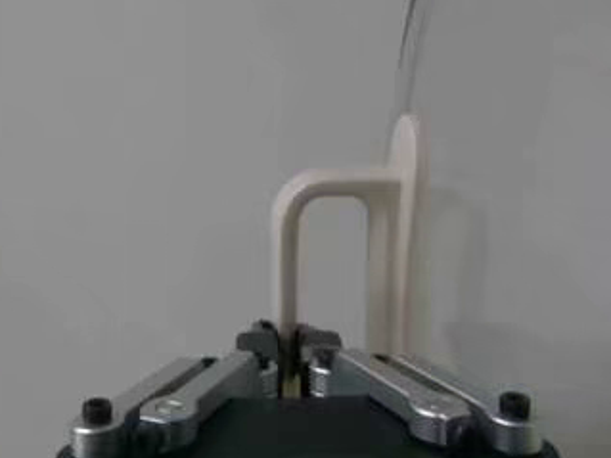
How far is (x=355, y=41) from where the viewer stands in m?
0.54

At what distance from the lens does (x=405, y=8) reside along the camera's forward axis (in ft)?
1.76

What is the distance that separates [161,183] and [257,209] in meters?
0.09

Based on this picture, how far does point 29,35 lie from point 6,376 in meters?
0.36

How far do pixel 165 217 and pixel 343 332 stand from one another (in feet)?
0.69

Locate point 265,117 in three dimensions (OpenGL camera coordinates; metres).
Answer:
(-0.037, 0.100, -0.566)

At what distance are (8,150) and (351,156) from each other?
0.33 meters

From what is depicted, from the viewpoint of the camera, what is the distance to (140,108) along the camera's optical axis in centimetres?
56.5

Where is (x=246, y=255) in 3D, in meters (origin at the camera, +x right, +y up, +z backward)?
(-0.059, -0.025, -0.613)

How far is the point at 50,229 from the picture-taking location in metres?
0.61

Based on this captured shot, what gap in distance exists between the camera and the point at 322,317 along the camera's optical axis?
63.7 centimetres

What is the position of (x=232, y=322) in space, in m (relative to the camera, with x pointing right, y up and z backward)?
(-0.074, -0.093, -0.635)

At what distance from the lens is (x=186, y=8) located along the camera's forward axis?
20.94 inches

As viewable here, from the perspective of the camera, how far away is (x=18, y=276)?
62.2cm

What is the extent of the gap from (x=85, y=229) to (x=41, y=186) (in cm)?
5.9

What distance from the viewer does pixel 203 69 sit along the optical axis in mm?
551

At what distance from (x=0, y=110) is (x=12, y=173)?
62 mm

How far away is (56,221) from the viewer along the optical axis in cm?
60.3
